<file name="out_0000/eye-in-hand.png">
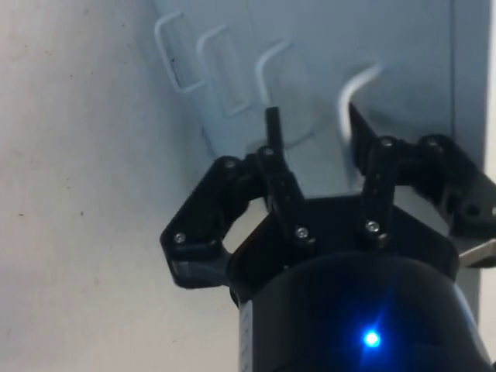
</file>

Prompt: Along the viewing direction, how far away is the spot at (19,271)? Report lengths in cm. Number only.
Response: 47.6

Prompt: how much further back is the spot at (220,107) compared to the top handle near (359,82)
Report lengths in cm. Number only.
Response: 20.1

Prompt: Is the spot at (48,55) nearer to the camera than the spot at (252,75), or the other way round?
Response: spot at (252,75)

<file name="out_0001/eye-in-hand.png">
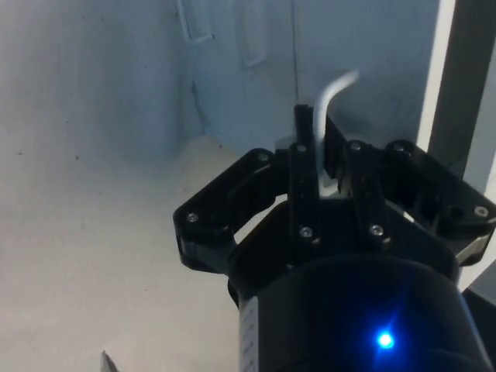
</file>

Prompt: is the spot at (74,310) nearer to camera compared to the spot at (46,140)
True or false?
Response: false

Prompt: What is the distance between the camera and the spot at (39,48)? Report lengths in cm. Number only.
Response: 41.8

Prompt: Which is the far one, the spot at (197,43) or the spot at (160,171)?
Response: spot at (160,171)

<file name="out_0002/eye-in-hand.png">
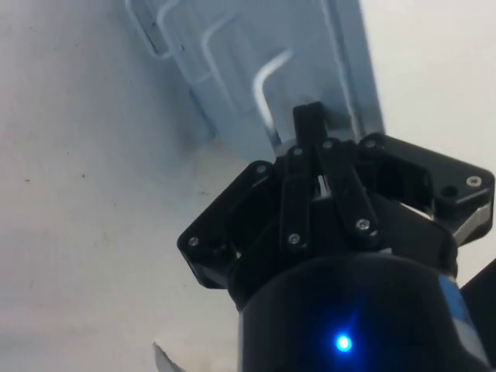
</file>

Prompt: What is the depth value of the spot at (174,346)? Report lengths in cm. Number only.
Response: 74.3

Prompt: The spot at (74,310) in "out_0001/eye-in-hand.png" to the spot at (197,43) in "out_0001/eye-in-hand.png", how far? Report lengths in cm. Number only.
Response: 35.8

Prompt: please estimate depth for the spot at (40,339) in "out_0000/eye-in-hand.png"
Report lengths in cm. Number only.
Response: 52.2

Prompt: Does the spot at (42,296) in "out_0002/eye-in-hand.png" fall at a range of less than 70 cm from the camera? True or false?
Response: true

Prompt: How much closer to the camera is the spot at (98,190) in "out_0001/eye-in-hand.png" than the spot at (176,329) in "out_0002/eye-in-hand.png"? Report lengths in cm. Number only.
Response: 20.1

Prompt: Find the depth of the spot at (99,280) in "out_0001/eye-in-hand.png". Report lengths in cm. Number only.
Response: 59.4

